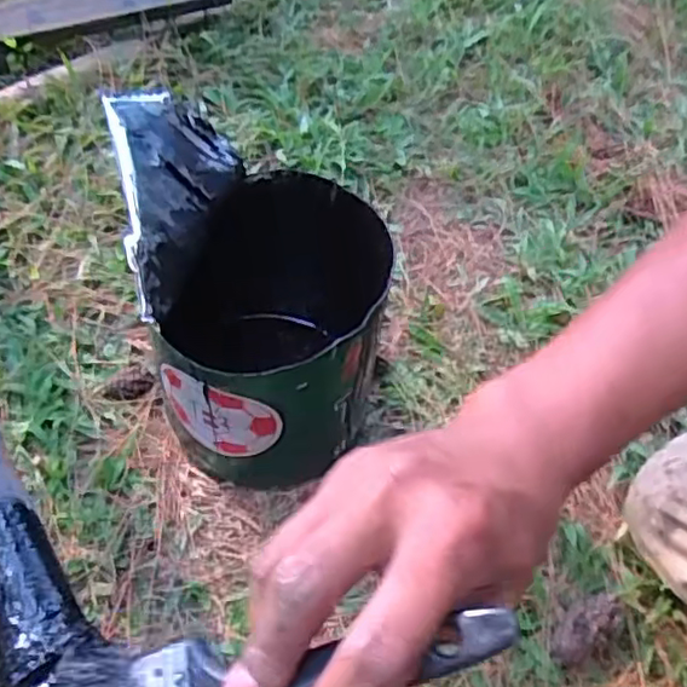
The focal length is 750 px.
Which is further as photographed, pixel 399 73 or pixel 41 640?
pixel 399 73

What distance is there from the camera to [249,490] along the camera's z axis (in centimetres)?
64.7

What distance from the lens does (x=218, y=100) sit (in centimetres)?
102.9

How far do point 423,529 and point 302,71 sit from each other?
37.13 inches

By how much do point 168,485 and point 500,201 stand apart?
0.538m

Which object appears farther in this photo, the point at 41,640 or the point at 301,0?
the point at 301,0

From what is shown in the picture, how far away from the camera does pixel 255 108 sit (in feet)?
3.315

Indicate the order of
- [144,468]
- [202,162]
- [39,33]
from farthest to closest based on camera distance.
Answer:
[39,33]
[144,468]
[202,162]

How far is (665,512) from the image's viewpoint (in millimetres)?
591

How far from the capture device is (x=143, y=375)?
710 mm

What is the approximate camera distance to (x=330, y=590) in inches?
9.35

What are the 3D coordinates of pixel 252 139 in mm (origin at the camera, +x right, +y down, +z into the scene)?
(-118, -259, 948)

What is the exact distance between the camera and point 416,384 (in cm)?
75.0

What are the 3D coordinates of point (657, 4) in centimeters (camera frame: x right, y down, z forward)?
(50.8, -55.4, 127.5)

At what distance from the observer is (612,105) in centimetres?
111.5

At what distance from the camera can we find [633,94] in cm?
114.7

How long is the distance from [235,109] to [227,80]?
53 mm

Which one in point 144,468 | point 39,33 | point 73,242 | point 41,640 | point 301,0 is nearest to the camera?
point 41,640

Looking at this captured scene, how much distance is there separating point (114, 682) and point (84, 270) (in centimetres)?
57.9

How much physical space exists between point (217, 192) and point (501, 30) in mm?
835

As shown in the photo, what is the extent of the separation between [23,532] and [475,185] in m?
0.732

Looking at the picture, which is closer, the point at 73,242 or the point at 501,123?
the point at 73,242

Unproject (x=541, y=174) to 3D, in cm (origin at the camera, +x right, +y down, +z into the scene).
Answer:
(24.7, -21.3, 97.1)
